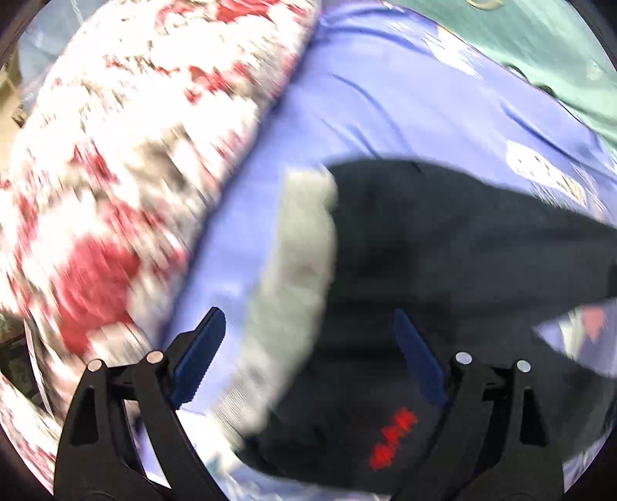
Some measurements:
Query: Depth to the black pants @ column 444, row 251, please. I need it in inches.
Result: approximately 5.4 in
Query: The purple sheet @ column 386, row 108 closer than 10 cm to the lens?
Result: no
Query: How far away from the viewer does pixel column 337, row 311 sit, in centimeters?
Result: approximately 14.0 cm
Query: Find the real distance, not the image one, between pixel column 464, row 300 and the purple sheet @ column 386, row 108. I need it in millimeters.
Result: approximately 190 mm
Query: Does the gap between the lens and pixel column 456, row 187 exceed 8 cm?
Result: yes
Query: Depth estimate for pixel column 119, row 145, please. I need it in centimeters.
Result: approximately 12.2 cm
